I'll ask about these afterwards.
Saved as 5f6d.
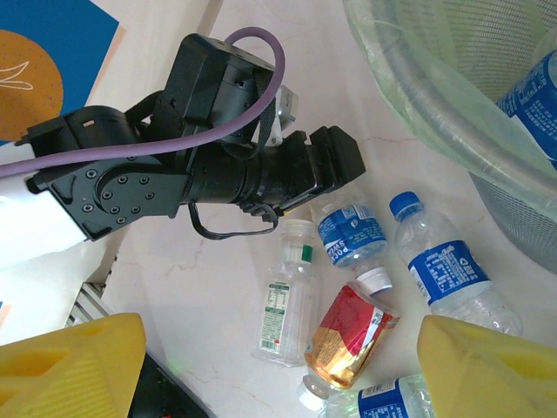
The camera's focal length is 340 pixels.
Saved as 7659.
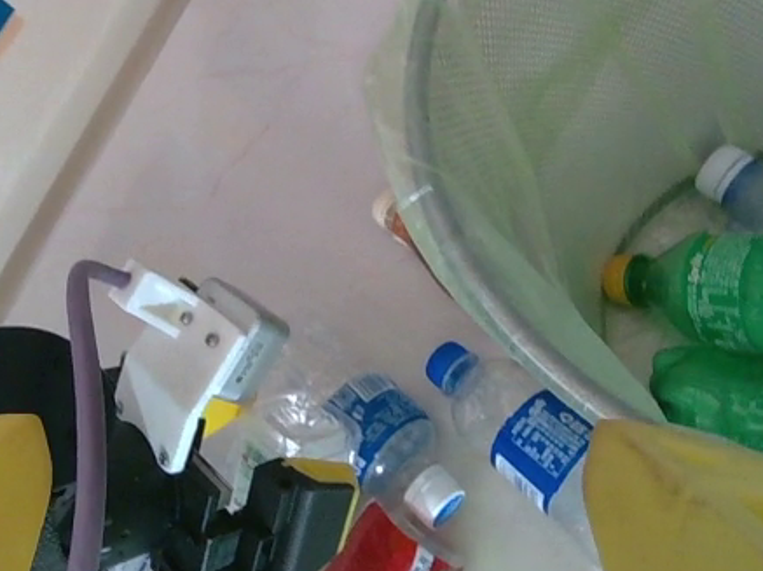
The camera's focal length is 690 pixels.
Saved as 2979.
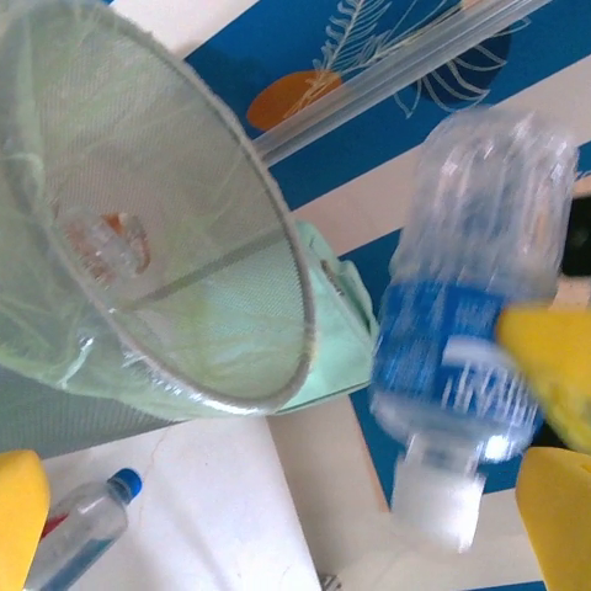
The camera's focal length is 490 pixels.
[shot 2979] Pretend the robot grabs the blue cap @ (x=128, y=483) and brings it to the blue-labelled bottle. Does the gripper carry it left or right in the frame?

right

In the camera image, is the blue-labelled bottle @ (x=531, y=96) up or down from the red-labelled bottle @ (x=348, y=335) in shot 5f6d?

up

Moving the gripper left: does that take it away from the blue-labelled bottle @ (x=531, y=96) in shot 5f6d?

yes

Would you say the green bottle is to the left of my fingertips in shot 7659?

no

